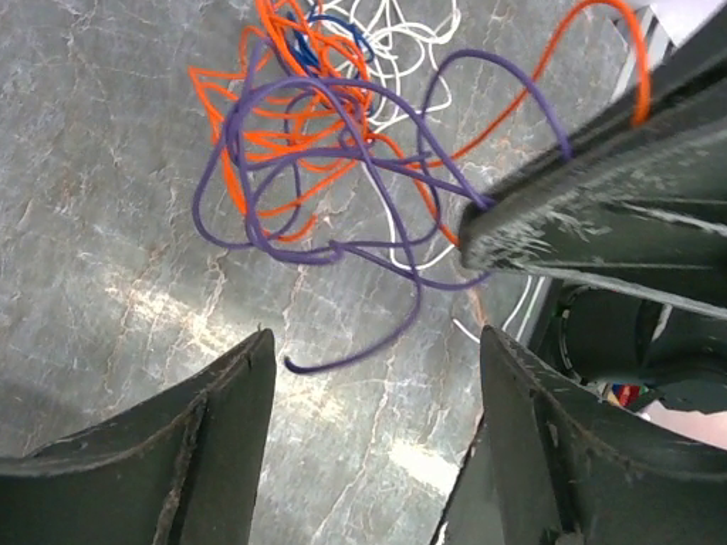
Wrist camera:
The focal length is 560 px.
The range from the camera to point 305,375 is 27.6cm.
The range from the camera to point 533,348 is 35.8cm.
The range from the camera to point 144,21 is 24.6cm.
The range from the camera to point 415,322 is 31.5cm.
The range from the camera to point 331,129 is 28.7cm.
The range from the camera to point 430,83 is 33.0cm.
